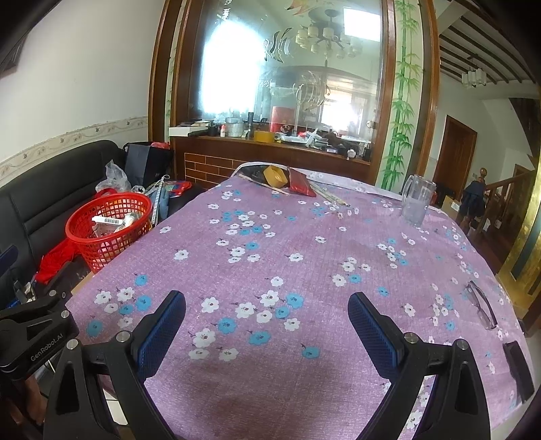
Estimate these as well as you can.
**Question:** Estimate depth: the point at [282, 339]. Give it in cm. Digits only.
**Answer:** 21.0

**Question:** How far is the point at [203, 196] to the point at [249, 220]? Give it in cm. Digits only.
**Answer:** 15.4

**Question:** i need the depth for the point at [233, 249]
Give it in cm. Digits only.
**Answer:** 34.3

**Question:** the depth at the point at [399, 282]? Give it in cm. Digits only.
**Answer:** 30.5

